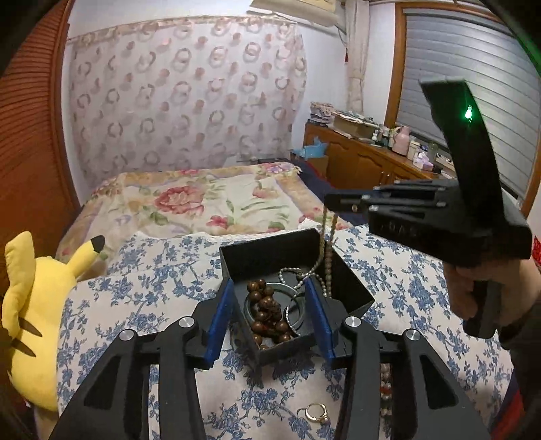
What distance is the wooden dresser at x=365, y=162 from the camera at?
Roughly 1468 millimeters.
Is the flowered bed at x=203, y=200 nearer than 600 millimeters to the camera or not?
No.
Check whether the distance from the camera to the spot at x=400, y=116 is below 900 millimeters.
No.
Less than 2600 millimeters from the camera: is that where the spot at x=425, y=140 is?
Yes.
Range to the black jewelry box at x=257, y=252?
It's 253 millimeters away.
Compute the depth of the spot at x=152, y=203 in camera coordinates.
It's about 904 millimeters away.
